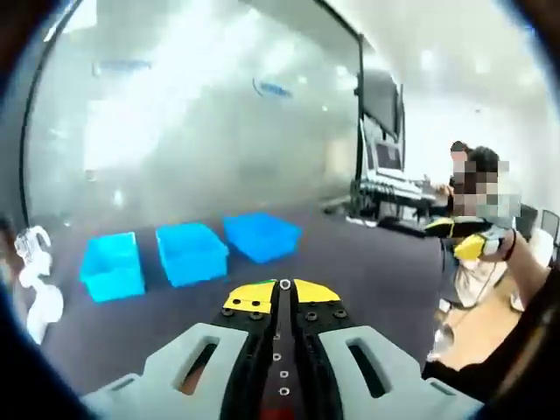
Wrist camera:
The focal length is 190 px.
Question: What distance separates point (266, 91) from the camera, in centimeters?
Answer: ~69.2 centimeters.

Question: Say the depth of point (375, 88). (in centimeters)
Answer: ~61.6 centimeters.

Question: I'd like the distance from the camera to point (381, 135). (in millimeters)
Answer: ~1231 millimeters.

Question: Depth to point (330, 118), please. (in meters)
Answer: ~1.038 meters.

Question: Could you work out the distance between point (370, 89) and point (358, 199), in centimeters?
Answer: ~45.3 centimeters.

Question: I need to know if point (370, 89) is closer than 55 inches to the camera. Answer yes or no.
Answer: Yes.

